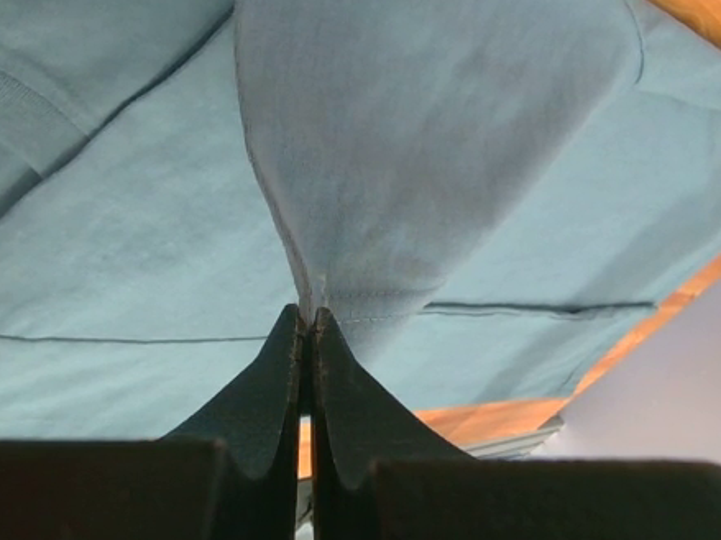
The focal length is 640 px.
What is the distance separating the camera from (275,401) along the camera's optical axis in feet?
0.296

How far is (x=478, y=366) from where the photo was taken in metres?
0.551

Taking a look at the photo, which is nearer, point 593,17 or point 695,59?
point 593,17

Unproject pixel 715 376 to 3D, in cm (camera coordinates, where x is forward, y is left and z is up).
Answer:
(74.6, -39.3, -11.8)

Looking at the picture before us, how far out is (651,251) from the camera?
21.18 inches

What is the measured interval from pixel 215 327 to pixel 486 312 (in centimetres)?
22.0

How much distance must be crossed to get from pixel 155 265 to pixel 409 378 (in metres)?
0.277

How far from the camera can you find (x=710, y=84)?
363 millimetres

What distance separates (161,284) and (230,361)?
3.80 inches

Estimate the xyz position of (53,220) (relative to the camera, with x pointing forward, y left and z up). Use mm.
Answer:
(221, 110, 17)

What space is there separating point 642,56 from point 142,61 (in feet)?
0.756

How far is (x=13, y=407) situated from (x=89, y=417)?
46 mm

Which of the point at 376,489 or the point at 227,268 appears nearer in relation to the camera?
the point at 376,489

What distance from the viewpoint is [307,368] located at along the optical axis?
0.350 ft

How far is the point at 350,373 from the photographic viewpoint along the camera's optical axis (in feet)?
0.336

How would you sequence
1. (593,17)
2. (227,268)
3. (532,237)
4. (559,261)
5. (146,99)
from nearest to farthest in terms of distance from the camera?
1. (146,99)
2. (593,17)
3. (227,268)
4. (532,237)
5. (559,261)

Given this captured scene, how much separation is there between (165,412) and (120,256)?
0.492ft

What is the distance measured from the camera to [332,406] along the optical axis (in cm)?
8.9

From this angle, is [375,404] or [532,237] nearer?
[375,404]

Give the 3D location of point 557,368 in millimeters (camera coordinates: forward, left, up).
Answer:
(668, -197, -99)

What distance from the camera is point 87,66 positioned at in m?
0.187

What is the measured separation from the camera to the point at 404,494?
0.109 feet

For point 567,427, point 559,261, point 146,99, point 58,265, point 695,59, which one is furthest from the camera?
point 567,427
